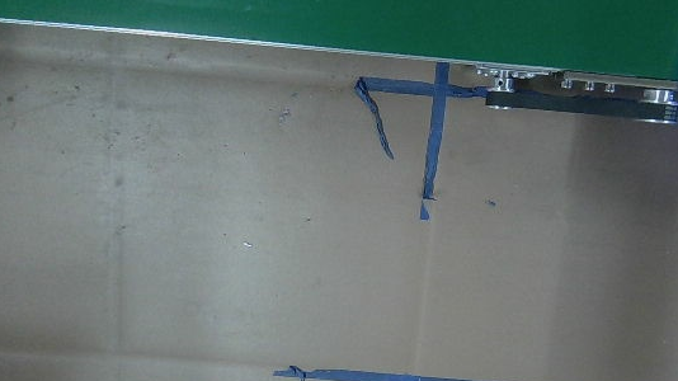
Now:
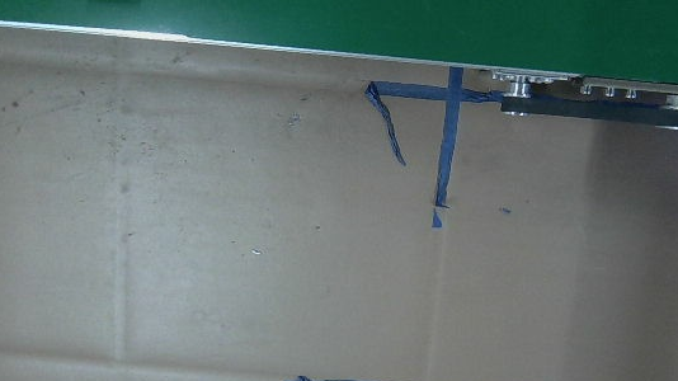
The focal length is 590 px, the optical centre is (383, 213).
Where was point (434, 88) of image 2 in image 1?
[422, 83]
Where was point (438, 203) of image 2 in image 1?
[426, 196]
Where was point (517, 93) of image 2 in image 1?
[501, 88]
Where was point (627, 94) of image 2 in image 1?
[606, 88]
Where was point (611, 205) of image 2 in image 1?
[593, 197]
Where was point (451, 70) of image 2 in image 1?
[437, 66]
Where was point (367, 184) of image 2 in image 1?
[356, 178]
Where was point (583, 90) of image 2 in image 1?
[564, 85]
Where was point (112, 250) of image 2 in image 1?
[106, 243]
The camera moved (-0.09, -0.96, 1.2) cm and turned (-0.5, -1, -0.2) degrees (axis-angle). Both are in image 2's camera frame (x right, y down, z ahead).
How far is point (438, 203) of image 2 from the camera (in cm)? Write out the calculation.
Same point in image 1: (426, 196)
Lens distortion: small
Corrected for the turn = (426, 196) rotated by (0.5, 1, 0.2) degrees = (436, 191)
Disparity in y = 191 - 203 = -12 px
Pixels from centre = 191 - 213 = -22 px
Depth = (focal length * move down - pixels from centre * move ahead) / disparity = (590 * (-0.96) - (-22) * 1.2) / (-12) = (-566.4 - (-26.4)) / (-12) = -540 / (-12) = 45.0 cm
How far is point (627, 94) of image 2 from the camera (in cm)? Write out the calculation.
Same point in image 1: (606, 88)
Lens distortion: small
Corrected for the turn = (606, 88) rotated by (0.5, 1, 0.2) degrees = (619, 83)
Disparity in y = 83 - 94 = -11 px
Pixels from centre = 83 - 213 = -130 px
Depth = (focal length * move down - pixels from centre * move ahead) / disparity = (590 * (-0.96) - (-130) * 1.2) / (-11) = (-566.4 - (-156)) / (-11) = -410.4 / (-11) = 37.3 cm
